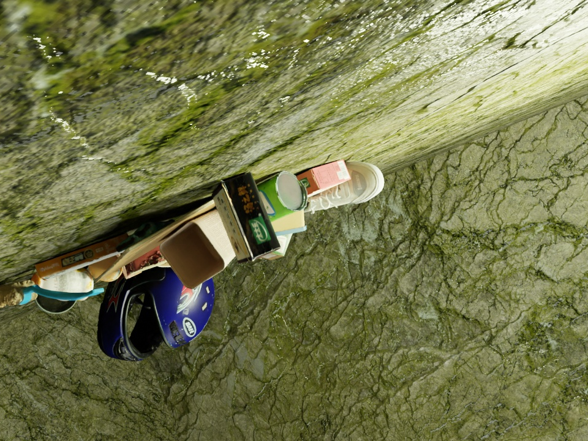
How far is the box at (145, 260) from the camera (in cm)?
107.5
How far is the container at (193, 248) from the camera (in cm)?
91.5
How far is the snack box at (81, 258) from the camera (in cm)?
92.8
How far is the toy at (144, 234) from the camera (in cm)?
89.2
